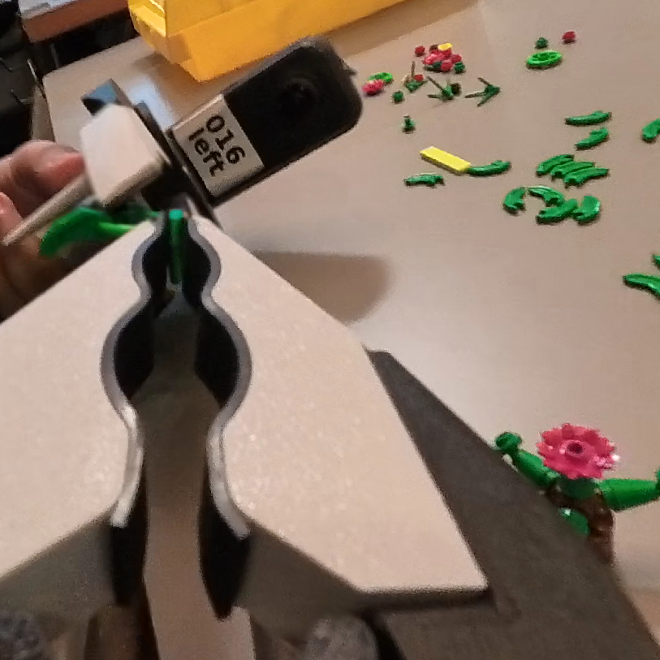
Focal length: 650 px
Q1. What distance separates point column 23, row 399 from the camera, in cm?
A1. Roughly 7.9 centimeters

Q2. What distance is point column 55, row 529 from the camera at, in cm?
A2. Roughly 6.6 centimeters

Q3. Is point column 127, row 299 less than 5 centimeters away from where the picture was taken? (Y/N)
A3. N

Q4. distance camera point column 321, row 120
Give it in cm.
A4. Roughly 28.8 centimeters

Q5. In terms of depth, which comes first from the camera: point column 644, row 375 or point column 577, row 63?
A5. Point column 644, row 375

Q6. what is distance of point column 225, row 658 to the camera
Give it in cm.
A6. Roughly 17.7 centimeters

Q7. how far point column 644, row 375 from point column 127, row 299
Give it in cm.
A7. Roughly 18.1 centimeters

